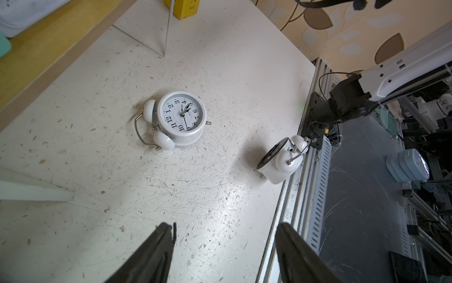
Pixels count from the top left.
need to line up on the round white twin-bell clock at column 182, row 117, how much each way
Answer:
Left 7.2cm, up 0.1cm.
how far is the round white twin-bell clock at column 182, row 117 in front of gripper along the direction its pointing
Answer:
19.1cm.
